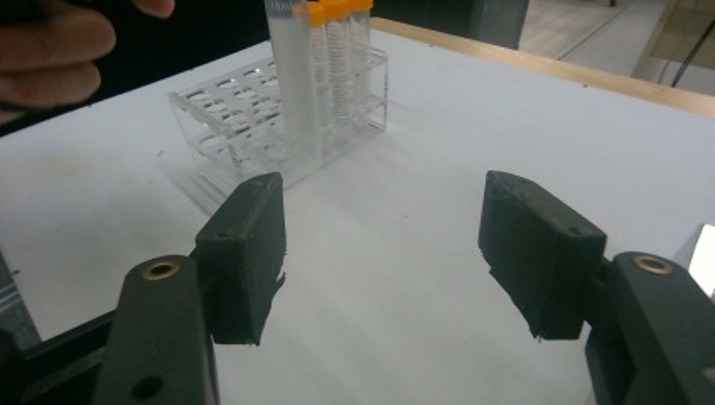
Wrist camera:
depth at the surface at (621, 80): 18in.
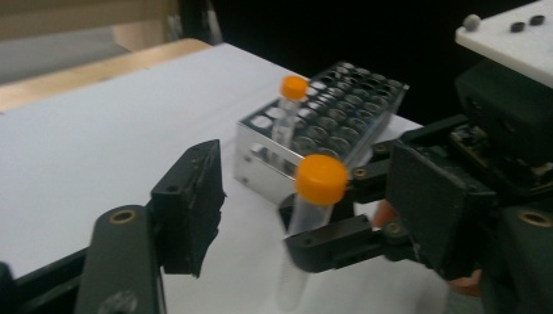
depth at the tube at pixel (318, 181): 5in.
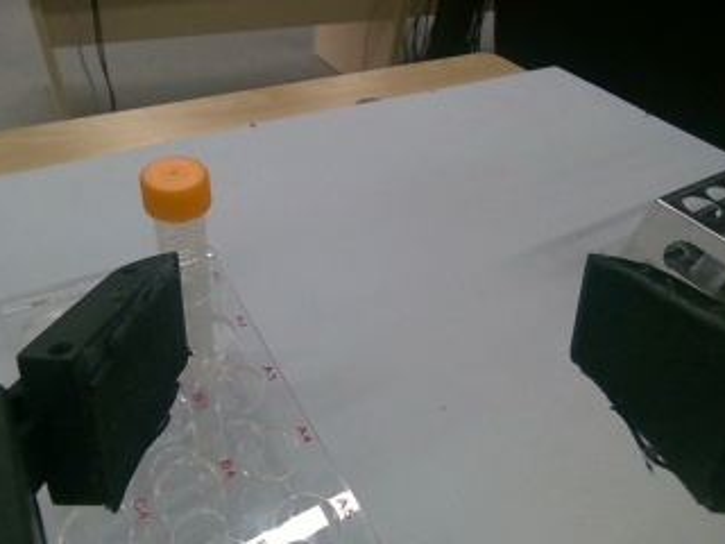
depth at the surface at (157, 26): 53in.
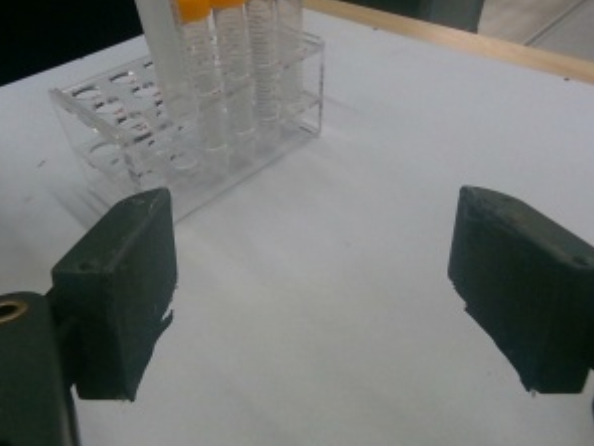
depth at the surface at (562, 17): 93in.
